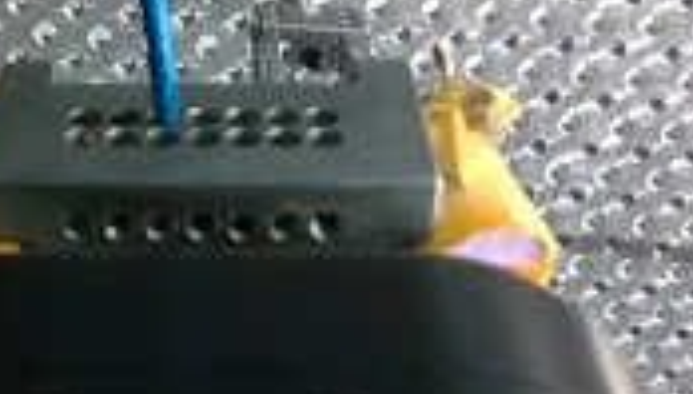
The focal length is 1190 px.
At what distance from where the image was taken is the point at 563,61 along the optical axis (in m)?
0.47

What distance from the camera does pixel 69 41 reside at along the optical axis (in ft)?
1.43

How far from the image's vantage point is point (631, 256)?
50.9 centimetres

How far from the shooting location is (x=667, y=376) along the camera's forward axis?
541mm

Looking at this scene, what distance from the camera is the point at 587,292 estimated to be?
0.51m

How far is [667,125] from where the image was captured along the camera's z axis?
484 millimetres

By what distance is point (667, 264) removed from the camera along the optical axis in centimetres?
51.3

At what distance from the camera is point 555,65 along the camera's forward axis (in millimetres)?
466

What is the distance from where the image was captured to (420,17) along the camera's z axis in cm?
45.0
